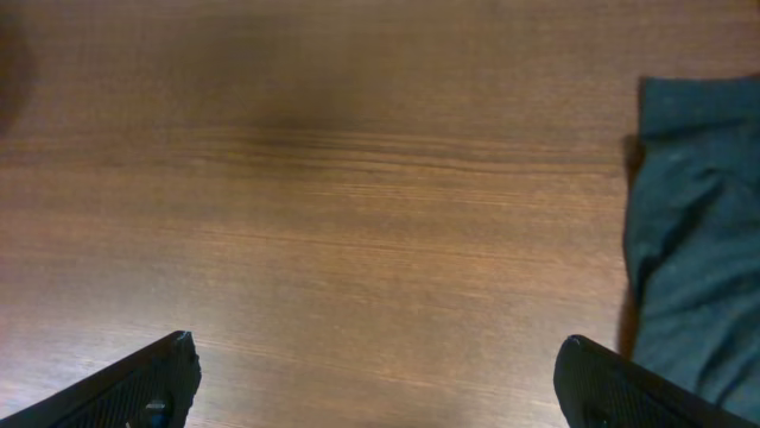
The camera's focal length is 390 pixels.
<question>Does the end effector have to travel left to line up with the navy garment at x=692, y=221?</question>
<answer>No.</answer>
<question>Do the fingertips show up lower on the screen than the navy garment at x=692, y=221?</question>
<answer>Yes.</answer>
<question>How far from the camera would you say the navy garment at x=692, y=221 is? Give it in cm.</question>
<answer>28.1</answer>
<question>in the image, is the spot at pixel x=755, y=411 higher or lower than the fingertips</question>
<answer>Lower.</answer>
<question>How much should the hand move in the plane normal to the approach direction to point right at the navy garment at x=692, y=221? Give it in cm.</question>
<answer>23.2 right and 5.2 down</answer>
